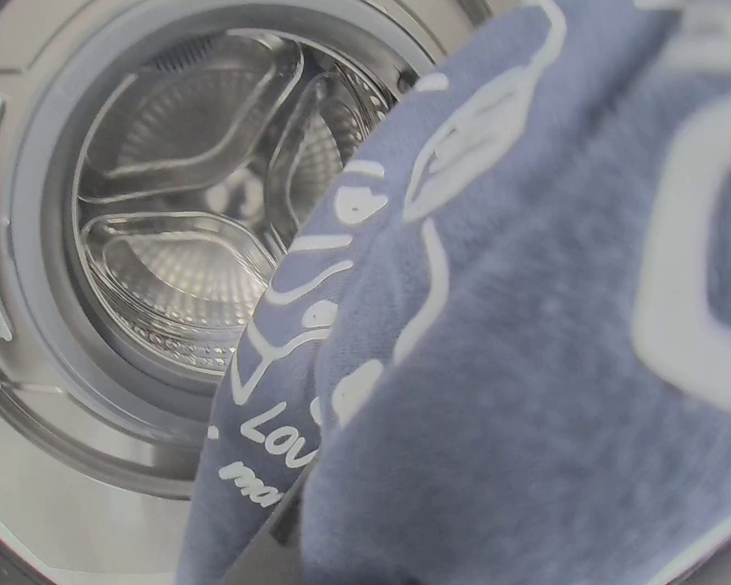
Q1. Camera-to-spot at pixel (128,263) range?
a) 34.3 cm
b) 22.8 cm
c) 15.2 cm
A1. a

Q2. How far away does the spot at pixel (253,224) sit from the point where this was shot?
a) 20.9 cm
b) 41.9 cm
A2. b

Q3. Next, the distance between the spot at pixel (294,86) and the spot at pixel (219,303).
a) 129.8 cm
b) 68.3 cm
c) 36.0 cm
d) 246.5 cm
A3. c

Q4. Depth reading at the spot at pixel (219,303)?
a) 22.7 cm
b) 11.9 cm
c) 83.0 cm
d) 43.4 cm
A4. d

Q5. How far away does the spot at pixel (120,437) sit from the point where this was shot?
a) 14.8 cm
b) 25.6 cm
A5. a

